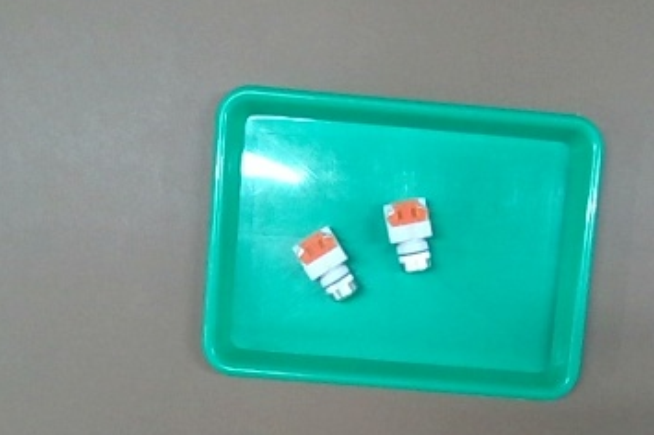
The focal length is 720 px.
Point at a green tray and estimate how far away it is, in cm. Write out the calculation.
Pixel: (490, 321)
Opposite edges: (210, 228), (590, 260)
Apparent size = √((590 − 210)² + (260 − 228)²) = 381 px
True size ≈ 33.9 cm
Distance = focal length × true size / apparent size = 720 × 33.9 / 381 = 64.1 cm
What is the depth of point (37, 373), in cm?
65.7
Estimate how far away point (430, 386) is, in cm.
64.6
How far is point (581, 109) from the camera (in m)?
0.646
